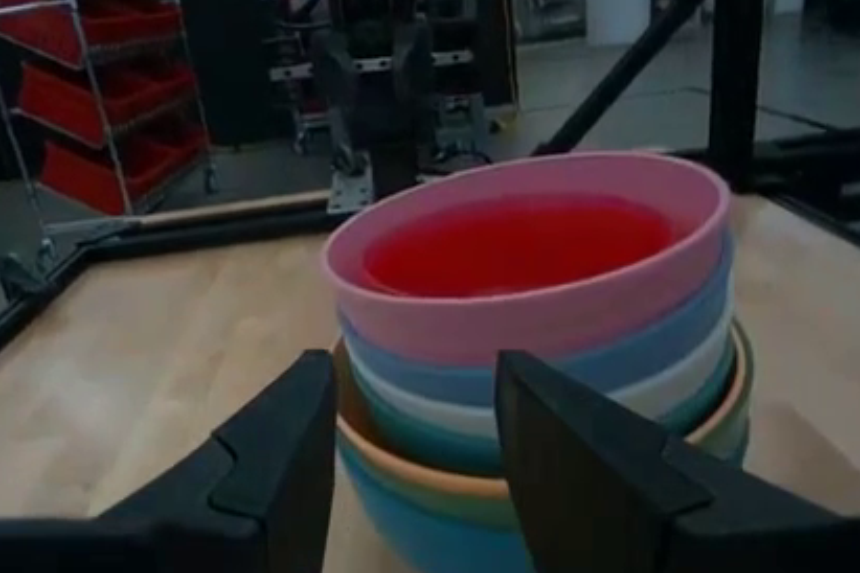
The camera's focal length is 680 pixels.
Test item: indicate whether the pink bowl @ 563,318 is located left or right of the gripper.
right

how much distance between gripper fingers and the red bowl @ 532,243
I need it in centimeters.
23.0 centimeters

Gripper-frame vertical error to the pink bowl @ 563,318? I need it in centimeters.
3.0 centimeters down

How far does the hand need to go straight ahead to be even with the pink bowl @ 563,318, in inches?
3.5 inches

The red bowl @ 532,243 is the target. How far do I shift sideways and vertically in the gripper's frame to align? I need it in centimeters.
7.1 centimeters right, then 4.6 centimeters down

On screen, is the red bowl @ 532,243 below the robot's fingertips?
no

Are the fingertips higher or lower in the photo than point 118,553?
higher

